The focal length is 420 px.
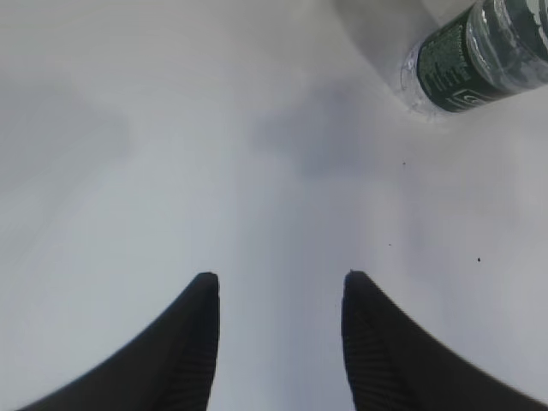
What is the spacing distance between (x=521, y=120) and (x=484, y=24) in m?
0.14

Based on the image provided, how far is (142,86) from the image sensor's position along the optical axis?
288 millimetres

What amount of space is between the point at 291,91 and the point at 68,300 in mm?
207

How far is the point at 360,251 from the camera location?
0.31 meters

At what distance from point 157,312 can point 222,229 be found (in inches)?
2.75

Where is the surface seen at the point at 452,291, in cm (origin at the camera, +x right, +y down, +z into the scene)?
(13.5, 7.6, 32.2)

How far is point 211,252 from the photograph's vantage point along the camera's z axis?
0.29 m

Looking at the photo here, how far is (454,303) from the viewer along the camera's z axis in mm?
322

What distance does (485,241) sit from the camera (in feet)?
1.07

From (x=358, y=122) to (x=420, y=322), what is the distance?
15.6cm

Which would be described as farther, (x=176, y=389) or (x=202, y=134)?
(x=202, y=134)

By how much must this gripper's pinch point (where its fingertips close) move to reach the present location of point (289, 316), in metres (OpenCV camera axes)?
(0.009, 0.057, 0.180)

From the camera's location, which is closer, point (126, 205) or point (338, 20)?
point (126, 205)

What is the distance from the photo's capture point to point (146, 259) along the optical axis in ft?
0.94

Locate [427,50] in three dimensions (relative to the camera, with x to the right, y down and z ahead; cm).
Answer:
(10.1, -9.2, 27.8)

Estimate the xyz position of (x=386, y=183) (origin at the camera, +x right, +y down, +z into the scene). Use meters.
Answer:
(0.084, -0.006, 0.315)

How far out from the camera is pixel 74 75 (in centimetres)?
28.1

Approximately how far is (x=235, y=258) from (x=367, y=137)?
132 millimetres

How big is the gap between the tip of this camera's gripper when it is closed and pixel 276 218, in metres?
0.18

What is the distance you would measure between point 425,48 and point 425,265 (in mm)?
156

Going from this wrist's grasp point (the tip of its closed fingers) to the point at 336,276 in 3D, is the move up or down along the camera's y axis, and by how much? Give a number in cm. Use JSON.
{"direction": "down", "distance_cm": 3.1}

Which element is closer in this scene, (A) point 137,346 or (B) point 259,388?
(A) point 137,346

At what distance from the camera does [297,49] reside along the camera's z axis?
307 mm

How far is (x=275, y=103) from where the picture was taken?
0.30 metres

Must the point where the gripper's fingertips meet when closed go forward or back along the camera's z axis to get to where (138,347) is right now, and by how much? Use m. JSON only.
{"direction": "back", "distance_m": 0.040}

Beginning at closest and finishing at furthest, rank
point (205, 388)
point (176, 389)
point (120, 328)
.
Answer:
point (176, 389) → point (205, 388) → point (120, 328)

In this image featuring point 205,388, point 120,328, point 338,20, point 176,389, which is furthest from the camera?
point 338,20
